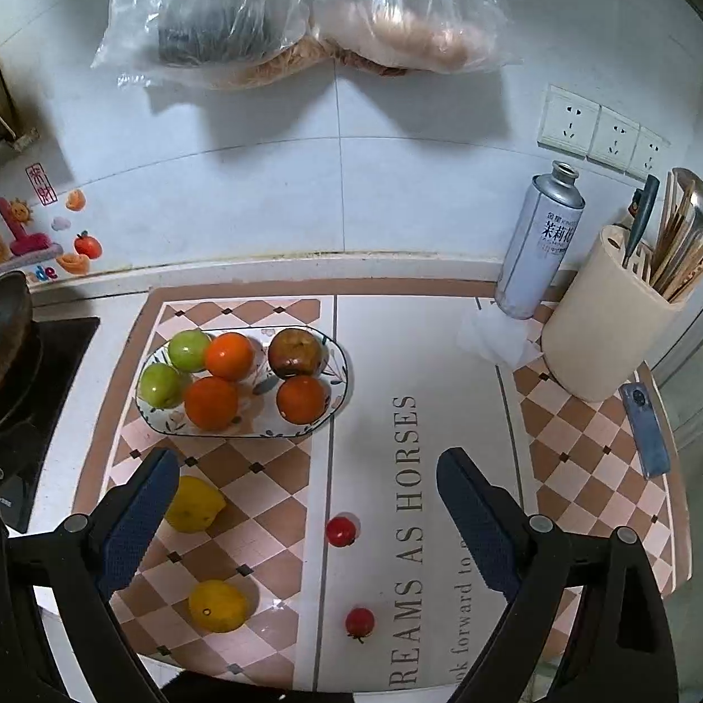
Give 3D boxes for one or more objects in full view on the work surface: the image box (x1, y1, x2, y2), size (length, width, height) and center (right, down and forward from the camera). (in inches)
yellow lemon: [188, 580, 249, 633]; [2.1, 2.0, 2.3]; [-4.5, 9.7, 9.8] in
red cherry tomato: [345, 607, 375, 642]; [1.2, 1.1, 1.0]; [0.7, 10.3, 10.2] in

